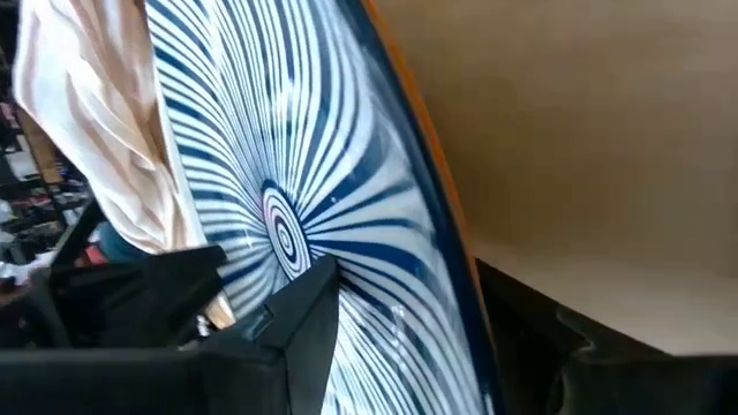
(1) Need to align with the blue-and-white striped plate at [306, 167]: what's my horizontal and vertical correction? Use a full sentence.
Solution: Along its own axes, the gripper should go toward the blue-and-white striped plate by 30 millimeters to the left and 28 millimeters up.
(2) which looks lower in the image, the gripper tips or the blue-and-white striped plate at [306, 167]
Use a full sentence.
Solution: In the image, the gripper tips appear lower than the blue-and-white striped plate at [306, 167].
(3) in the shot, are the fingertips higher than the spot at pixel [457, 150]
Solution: No.
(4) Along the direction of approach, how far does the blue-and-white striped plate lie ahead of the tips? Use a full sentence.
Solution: Along the gripper's pointing direction, the blue-and-white striped plate lies ahead of the fingertips by 11 millimeters.
